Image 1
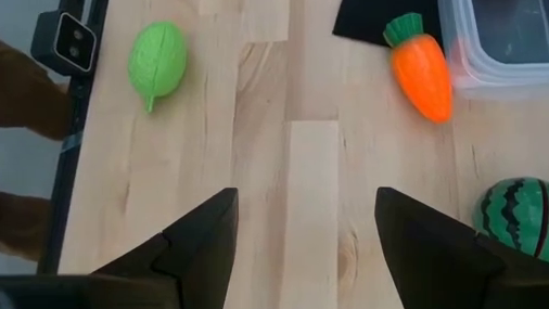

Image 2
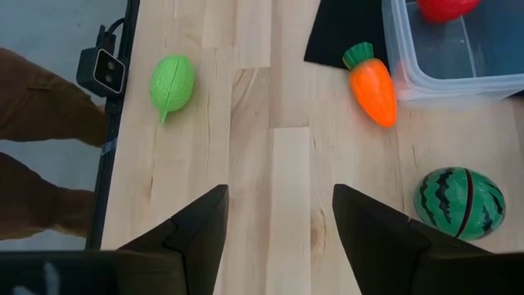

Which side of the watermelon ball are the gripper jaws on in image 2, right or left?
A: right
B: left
B

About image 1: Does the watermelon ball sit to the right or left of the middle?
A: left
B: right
B

